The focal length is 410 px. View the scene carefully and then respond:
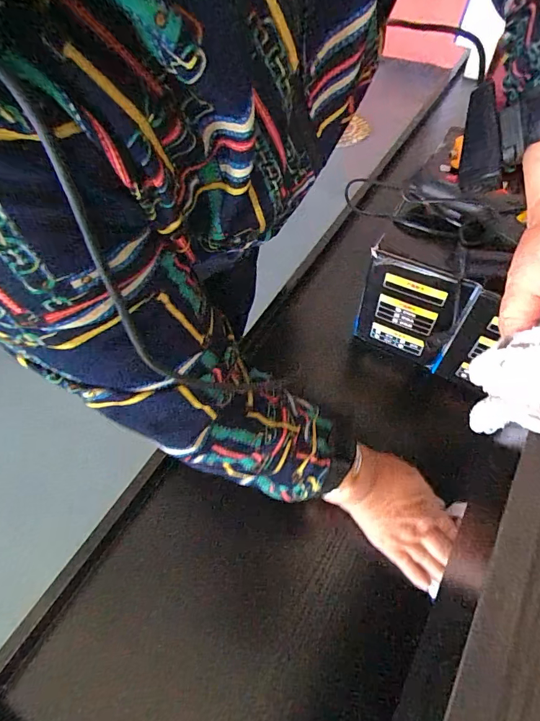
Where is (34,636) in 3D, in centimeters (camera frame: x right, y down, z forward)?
(-23.2, 27.2, 40.4)

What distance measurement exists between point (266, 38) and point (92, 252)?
0.367ft

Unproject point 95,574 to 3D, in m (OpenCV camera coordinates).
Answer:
(-0.187, 0.231, 0.441)

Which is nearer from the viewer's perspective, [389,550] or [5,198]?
[5,198]

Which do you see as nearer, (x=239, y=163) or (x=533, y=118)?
(x=239, y=163)

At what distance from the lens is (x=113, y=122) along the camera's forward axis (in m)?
0.143

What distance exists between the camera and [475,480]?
1.751ft

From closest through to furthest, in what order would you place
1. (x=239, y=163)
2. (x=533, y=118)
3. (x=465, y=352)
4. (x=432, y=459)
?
(x=239, y=163) < (x=533, y=118) < (x=465, y=352) < (x=432, y=459)

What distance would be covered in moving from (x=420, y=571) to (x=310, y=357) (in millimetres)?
324

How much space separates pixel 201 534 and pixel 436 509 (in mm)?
275

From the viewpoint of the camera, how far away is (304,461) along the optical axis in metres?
0.371

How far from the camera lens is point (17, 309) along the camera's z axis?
0.174 metres

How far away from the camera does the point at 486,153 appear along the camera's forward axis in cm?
29.9

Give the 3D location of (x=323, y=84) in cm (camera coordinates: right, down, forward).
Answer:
(3.0, -15.3, 22.3)

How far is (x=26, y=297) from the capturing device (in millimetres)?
170

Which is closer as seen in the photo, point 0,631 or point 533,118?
point 533,118

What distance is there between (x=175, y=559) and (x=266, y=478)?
0.663ft

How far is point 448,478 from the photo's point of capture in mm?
557

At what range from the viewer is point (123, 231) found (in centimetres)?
17.5

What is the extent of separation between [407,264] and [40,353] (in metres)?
0.389

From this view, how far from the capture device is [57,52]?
4.88 inches

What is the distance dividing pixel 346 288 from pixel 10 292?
54.7 centimetres

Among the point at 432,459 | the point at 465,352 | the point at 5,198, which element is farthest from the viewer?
the point at 432,459
